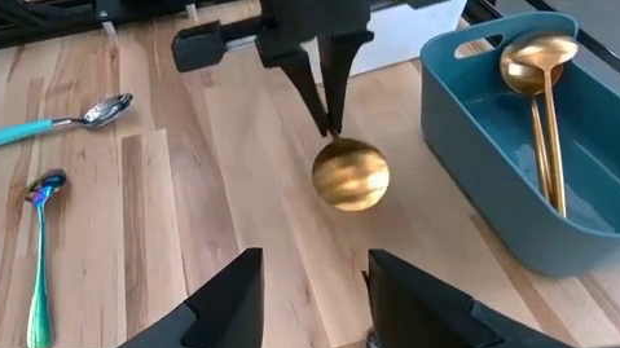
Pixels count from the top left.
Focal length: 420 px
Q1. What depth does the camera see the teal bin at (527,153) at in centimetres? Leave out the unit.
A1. 37.3

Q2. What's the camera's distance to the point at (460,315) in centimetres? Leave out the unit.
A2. 7.0

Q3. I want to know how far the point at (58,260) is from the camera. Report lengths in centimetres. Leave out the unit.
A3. 31.4

